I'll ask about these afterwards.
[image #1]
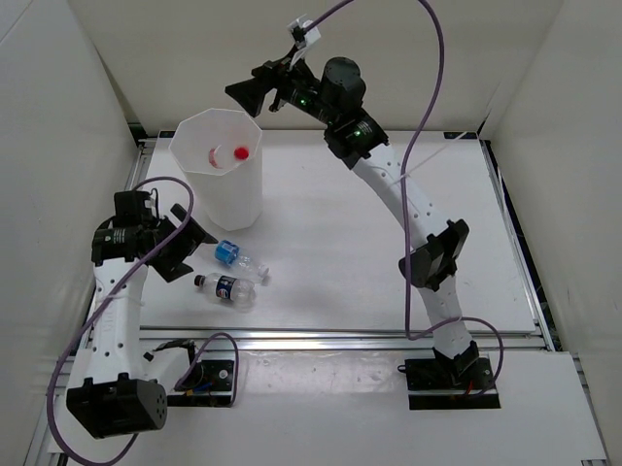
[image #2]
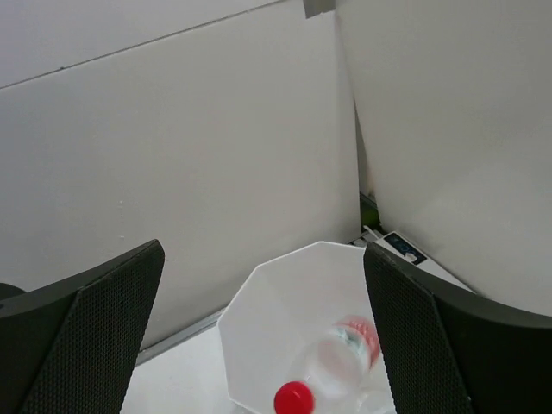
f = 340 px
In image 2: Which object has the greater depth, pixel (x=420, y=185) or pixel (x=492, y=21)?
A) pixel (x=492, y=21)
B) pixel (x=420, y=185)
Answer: B
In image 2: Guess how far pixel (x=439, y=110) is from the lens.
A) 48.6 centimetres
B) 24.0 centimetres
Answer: A
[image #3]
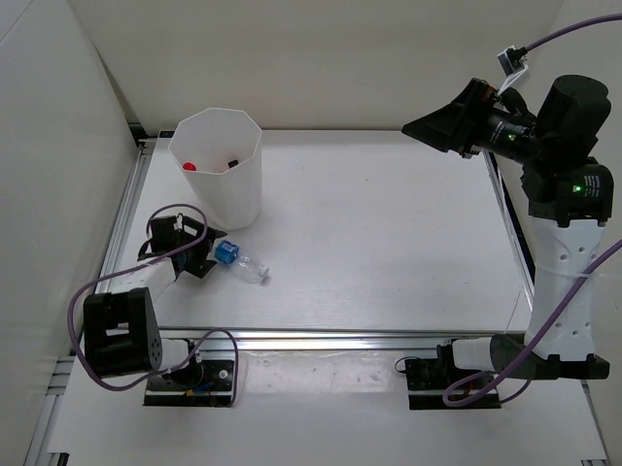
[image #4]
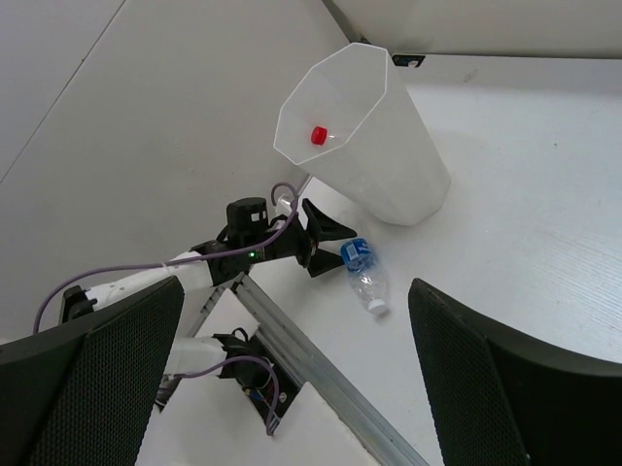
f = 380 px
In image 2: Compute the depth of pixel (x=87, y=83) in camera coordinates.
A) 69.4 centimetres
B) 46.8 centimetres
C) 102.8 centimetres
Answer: B
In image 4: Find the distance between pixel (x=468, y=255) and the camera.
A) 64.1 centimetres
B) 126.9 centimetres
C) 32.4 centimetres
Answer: A
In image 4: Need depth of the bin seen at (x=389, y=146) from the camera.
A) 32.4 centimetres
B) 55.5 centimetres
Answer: B
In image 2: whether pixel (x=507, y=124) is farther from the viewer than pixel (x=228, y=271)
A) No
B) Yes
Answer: A
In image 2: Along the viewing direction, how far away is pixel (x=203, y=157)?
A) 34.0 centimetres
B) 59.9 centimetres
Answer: B
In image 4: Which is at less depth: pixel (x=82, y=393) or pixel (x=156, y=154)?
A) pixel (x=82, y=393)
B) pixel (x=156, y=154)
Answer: A
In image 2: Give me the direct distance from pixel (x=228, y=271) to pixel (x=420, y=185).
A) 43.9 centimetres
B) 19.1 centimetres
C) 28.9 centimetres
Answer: A
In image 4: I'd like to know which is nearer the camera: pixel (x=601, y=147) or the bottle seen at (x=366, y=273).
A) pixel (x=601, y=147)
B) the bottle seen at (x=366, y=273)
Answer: A
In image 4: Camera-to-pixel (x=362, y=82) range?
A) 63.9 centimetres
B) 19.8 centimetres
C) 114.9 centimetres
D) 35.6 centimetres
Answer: A
